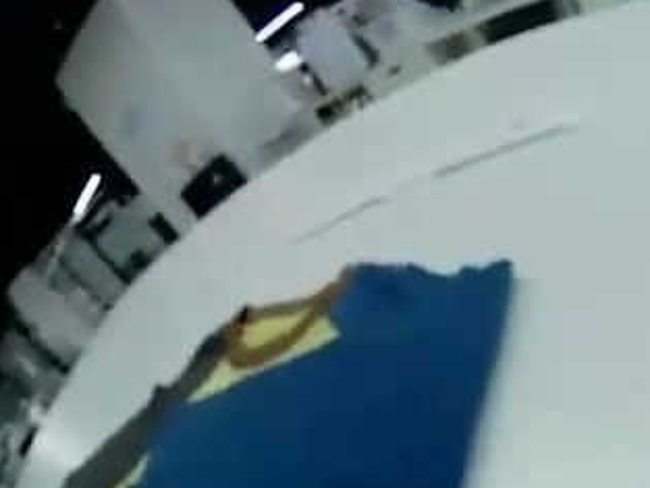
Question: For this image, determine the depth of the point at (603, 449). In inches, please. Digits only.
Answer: 3.9

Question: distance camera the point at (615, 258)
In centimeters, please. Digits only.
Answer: 15.6

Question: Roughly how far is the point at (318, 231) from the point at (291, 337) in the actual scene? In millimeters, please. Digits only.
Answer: 181

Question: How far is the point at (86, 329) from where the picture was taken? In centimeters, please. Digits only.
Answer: 526.7

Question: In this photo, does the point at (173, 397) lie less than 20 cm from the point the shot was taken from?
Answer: no

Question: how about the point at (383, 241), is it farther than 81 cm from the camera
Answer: no

